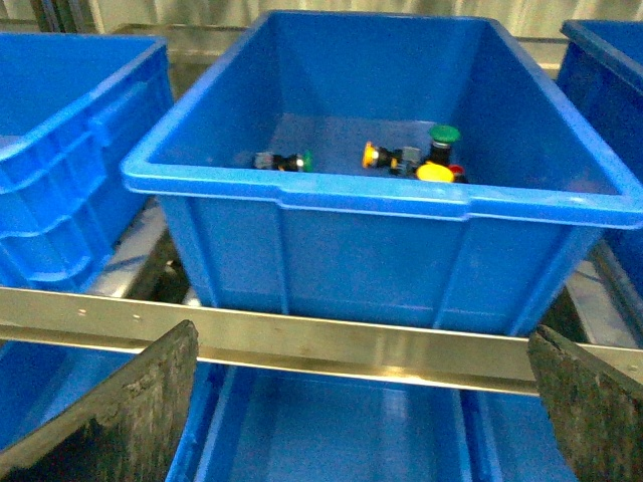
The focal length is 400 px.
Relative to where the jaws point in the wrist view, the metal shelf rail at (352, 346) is 18 centimetres down.
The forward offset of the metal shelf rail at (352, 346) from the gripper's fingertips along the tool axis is 18 centimetres.
